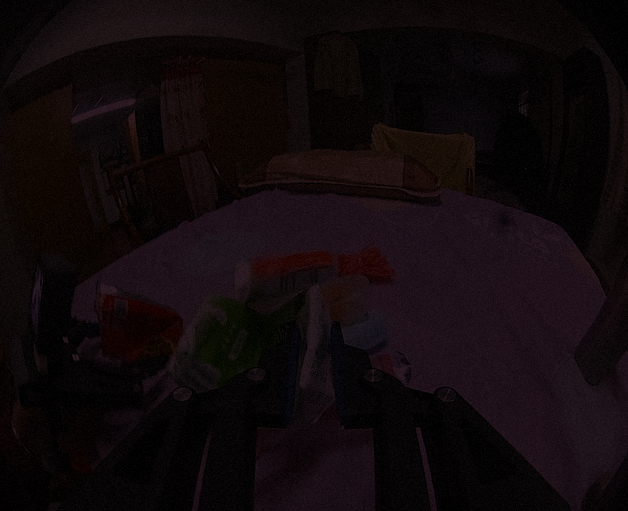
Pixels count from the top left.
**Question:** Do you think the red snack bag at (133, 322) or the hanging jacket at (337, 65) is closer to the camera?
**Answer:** the red snack bag

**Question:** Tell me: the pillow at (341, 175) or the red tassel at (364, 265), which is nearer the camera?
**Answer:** the red tassel

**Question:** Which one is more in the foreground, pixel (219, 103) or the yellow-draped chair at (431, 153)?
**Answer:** the yellow-draped chair at (431, 153)

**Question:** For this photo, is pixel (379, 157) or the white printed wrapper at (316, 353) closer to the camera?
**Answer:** the white printed wrapper at (316, 353)

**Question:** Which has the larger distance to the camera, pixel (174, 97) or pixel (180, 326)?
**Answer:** pixel (174, 97)

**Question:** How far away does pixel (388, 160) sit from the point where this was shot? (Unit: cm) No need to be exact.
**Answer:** around 61 centimeters

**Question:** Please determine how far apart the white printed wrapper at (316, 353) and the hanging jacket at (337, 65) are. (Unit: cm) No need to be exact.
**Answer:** around 254 centimeters

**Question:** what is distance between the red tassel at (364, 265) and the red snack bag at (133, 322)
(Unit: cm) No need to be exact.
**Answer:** around 27 centimeters

